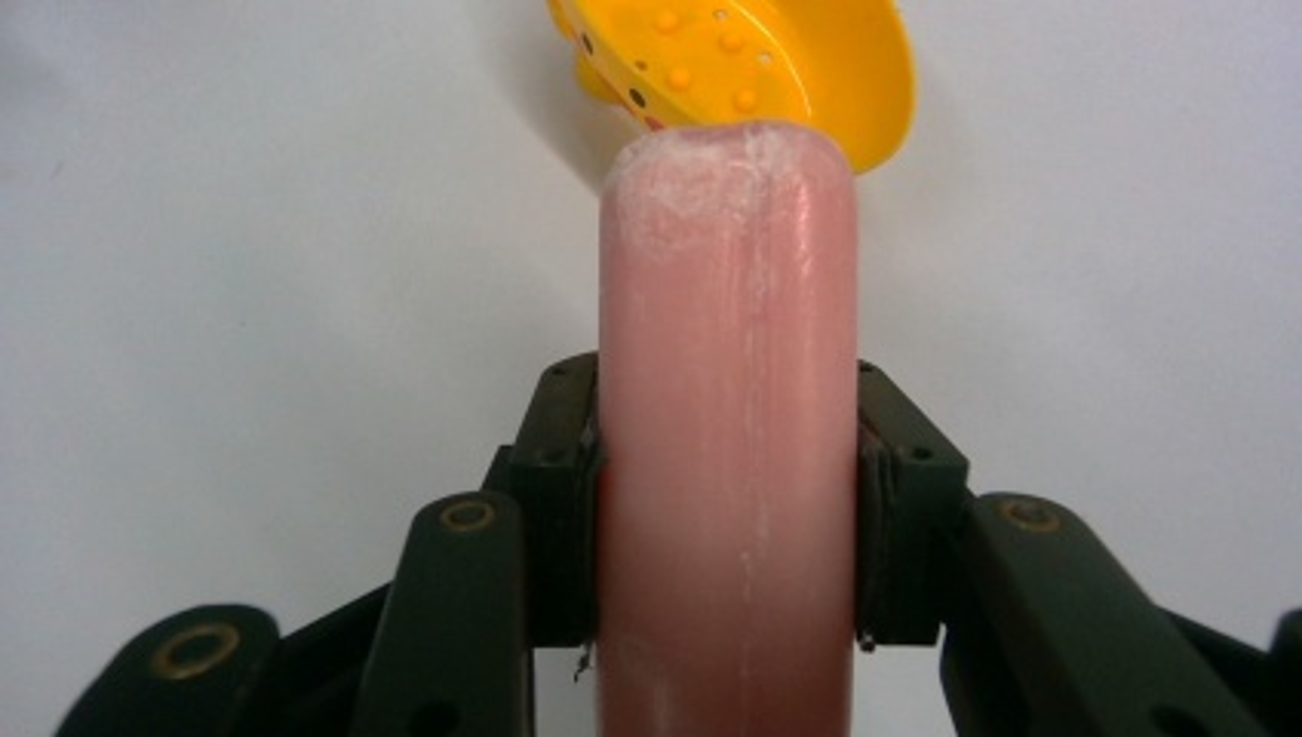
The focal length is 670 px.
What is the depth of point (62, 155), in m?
0.222
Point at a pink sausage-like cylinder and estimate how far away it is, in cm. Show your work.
Pixel: (726, 499)
Edges: (599, 429), (853, 431)
Apparent size = sqrt((853 - 599)^2 + (431 - 429)^2) = 254 px
Real size ≈ 2.9 cm
Distance = focal length * real size / apparent size = 670 * 2.9 / 254 = 7.6 cm
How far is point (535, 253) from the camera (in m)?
0.214
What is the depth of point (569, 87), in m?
0.229
